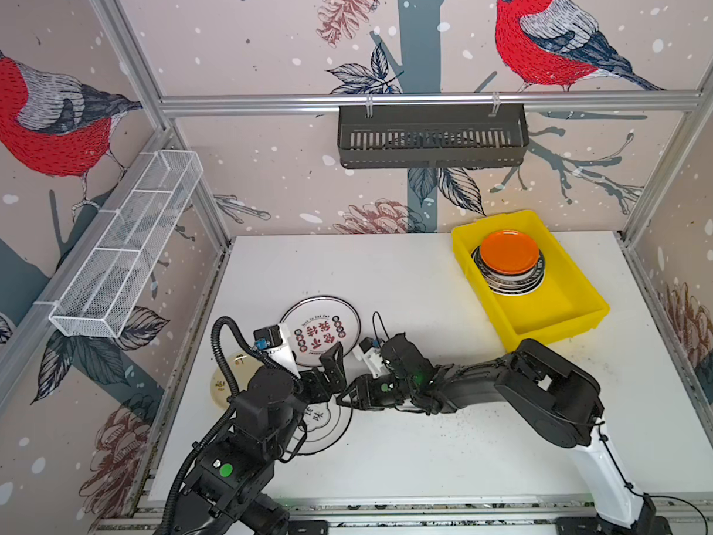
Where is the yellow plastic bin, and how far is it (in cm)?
(566, 303), 110.3 cm
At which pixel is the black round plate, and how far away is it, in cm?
(529, 280), 108.5 cm
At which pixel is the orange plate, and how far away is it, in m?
(505, 253), 1.128 m
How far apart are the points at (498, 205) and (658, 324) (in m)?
0.513
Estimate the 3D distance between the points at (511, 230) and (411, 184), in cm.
30.3
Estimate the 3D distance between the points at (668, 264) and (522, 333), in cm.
50.9
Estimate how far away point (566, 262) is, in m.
1.065
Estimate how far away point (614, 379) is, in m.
0.961
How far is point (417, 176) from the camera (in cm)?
115.3
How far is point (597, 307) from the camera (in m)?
0.980
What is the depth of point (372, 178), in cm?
115.4
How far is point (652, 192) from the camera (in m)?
1.149
